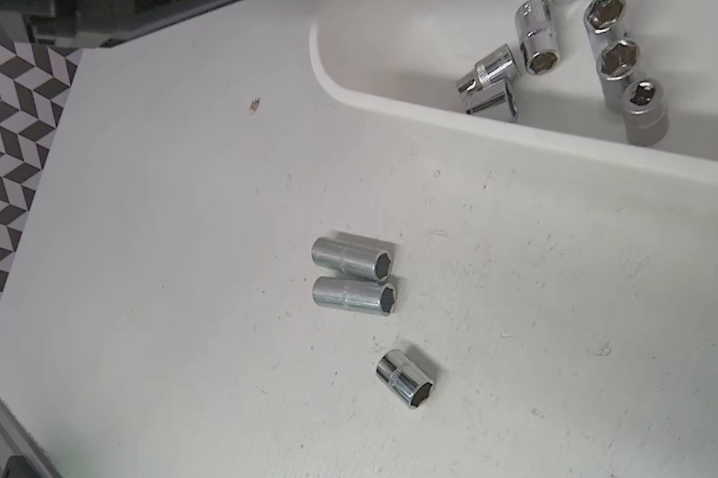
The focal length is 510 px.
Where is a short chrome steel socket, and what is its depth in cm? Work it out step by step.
Location: (531, 19)
Edge pixels: (529, 1), (544, 72)
Size in the image = √((544 − 529)² + (72 − 1)²) = 73 px
Real size ≈ 3.2 cm
Depth = focal length × real size / size in the image = 510 × 3.2 / 73 = 22.4 cm
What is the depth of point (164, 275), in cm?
38.4
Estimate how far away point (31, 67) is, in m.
0.566
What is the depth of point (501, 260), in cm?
23.8
